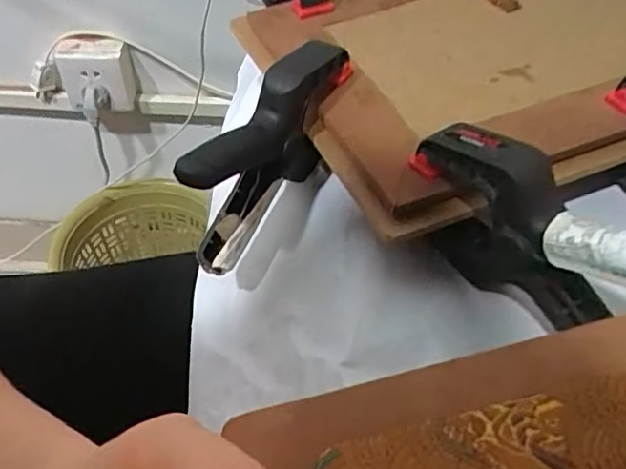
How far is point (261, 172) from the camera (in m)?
0.253
